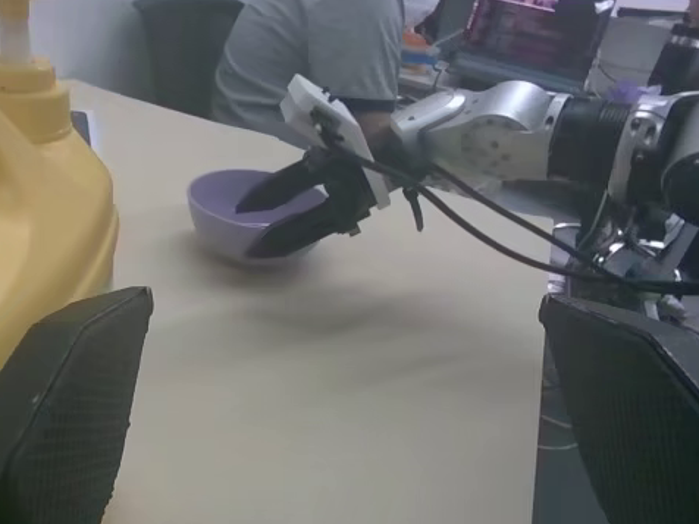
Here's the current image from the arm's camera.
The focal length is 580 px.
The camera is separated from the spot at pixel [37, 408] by 5.8 cm.
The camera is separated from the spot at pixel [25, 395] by 5.9 cm.
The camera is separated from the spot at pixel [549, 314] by 10.2 cm.
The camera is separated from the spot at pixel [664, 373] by 7.0 cm.
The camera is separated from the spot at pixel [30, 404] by 5.8 cm.
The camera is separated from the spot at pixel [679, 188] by 33.8 cm.
